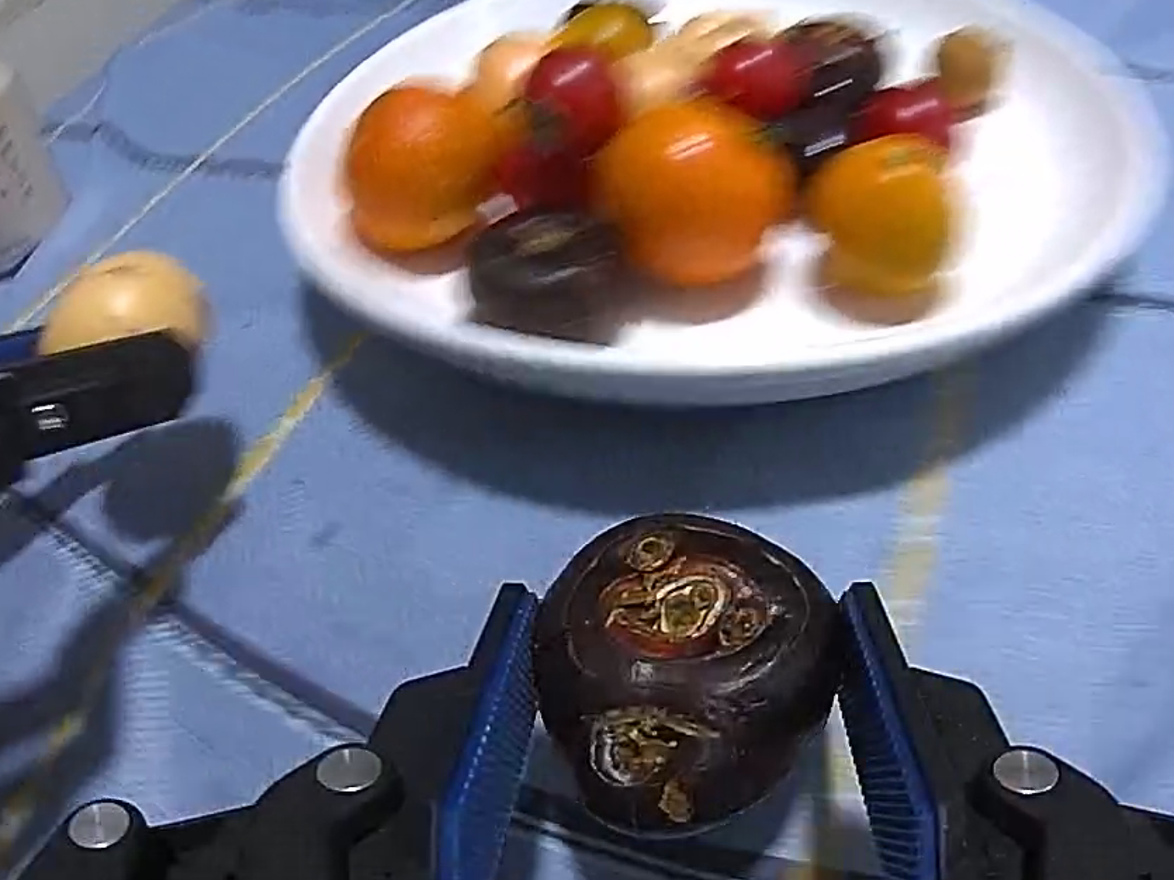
How wide is the dark glossy chestnut-like fruit near 682,651 from the gripper's point of view? Reply in plain English. -> The real-world width of the dark glossy chestnut-like fruit near 682,651 is close to 4.3cm.
Does the white plate or the dark glossy chestnut-like fruit near 682,651 sit farther from the camera? Reply in plain English. -> In terms of distance to the camera, between the white plate and the dark glossy chestnut-like fruit near 682,651 the larger belongs to the white plate.
Length of the straight line joining the dark glossy chestnut-like fruit near 682,651 and the white plate near 1065,169? Reply in plain English. -> Straight-line distance, the dark glossy chestnut-like fruit near 682,651 to the white plate near 1065,169: 19.8cm.
